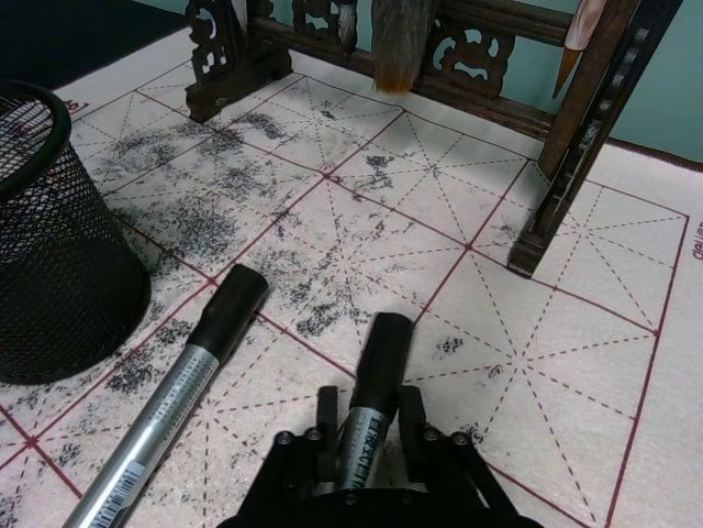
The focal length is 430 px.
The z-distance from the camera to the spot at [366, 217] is 259 millimetres.
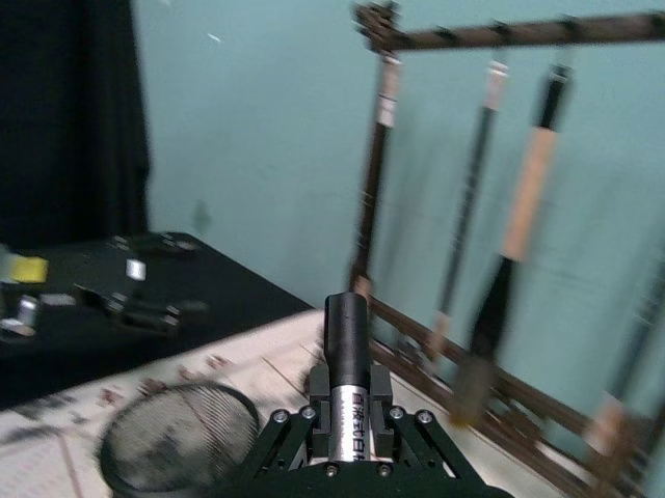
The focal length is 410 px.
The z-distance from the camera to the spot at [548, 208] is 369 millimetres.
